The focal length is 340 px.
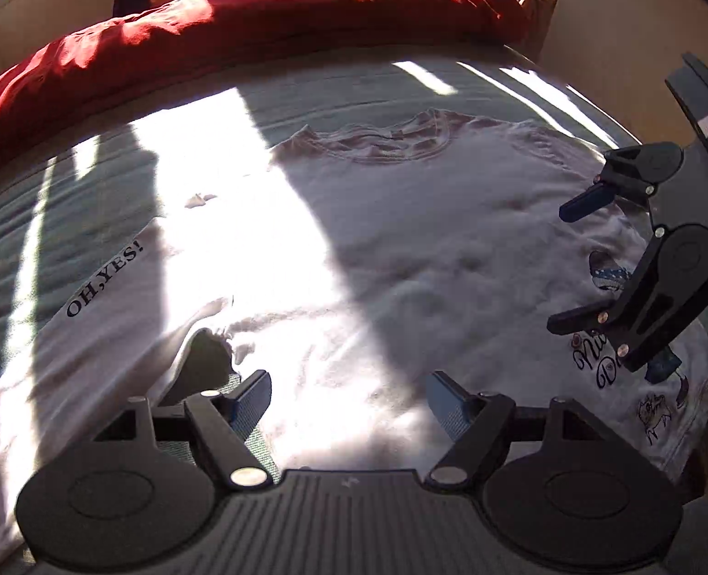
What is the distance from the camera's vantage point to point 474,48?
68.7 centimetres

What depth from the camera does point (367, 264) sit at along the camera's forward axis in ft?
0.846

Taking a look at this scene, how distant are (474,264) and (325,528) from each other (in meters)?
0.251

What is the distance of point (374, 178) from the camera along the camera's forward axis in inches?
12.56

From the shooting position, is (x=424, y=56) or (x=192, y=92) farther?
(x=424, y=56)

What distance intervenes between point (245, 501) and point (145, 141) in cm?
46.3

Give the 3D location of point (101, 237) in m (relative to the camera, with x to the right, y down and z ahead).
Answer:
(-0.245, -0.051, 0.264)

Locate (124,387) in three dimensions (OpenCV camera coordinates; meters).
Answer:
(-0.152, 0.065, 0.181)

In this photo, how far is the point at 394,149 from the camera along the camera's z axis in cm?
35.1

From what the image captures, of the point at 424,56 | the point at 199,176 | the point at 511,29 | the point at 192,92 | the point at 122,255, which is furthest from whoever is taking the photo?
the point at 511,29

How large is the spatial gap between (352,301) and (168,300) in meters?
0.138

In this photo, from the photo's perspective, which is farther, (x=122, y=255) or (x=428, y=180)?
(x=428, y=180)

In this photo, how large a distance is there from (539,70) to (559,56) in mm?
1172

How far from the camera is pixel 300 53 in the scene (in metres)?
0.528

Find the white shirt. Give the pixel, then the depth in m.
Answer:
(399, 271), 0.256 m

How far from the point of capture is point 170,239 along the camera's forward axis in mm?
264

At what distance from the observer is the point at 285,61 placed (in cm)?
50.4

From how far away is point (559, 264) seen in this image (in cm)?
27.6
